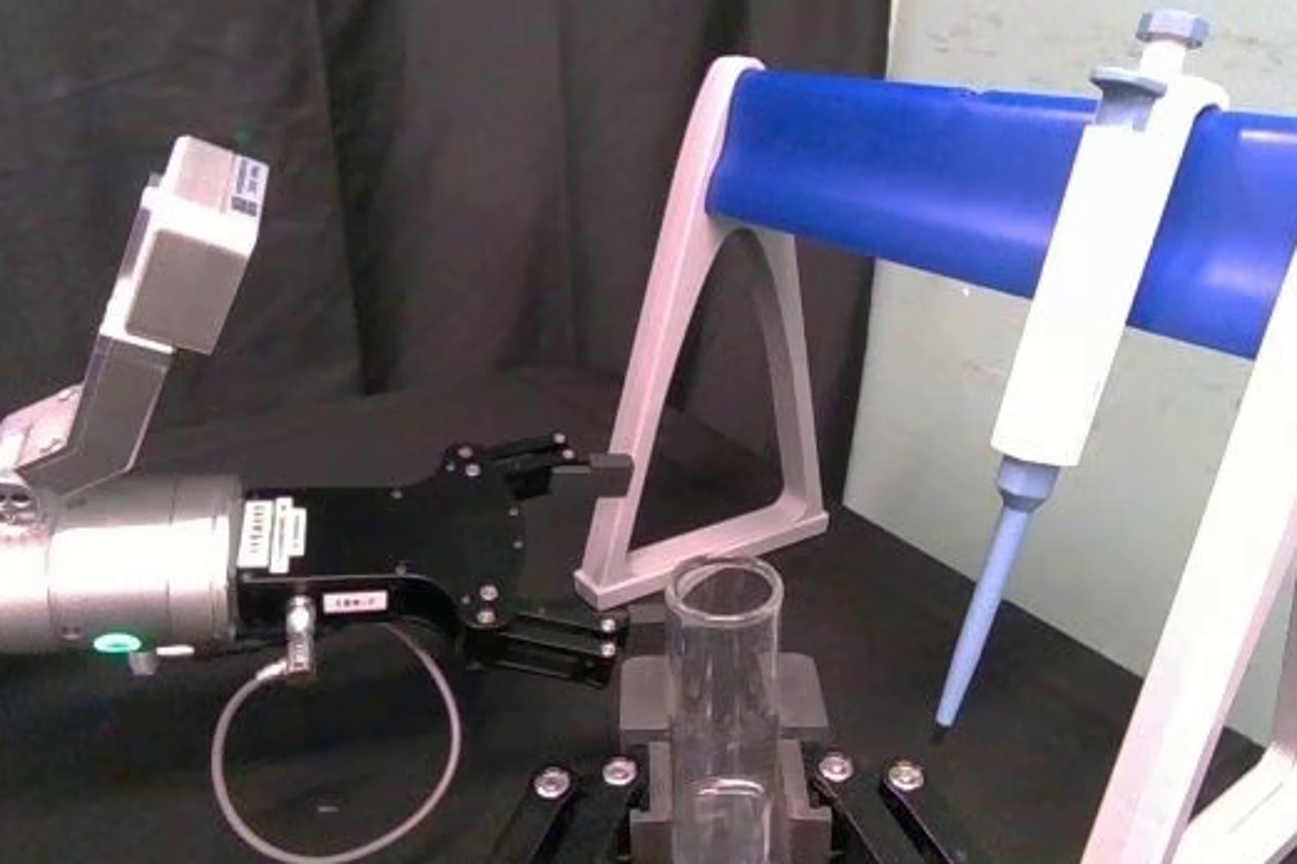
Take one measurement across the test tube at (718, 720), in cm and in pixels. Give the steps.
Actual size ≈ 1.5 cm
Endpoints: (670, 720), (777, 720)
Size in the image = 777 - 670 = 107 px
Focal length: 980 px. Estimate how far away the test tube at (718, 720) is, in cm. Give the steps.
Depth = focal length · actual size / size in the image = 980 · 1.5 / 107 = 13.7 cm
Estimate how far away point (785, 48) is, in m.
0.856
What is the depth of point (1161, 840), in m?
0.292
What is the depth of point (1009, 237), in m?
0.346
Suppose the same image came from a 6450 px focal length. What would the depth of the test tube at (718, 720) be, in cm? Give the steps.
Depth = focal length · actual size / size in the image = 6450 · 1.5 / 107 = 90.4 cm
